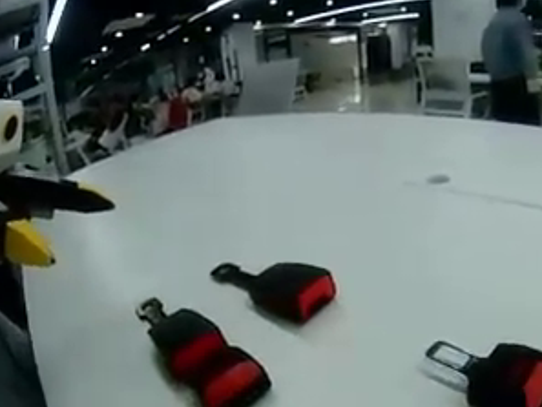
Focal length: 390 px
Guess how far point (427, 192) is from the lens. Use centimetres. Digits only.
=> 57.3
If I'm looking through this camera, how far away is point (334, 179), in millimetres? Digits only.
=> 710
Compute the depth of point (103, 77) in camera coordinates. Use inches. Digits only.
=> 225.1
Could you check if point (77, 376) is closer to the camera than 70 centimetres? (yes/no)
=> Yes
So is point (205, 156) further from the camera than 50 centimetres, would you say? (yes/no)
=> Yes
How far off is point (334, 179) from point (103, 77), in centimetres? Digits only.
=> 617.7
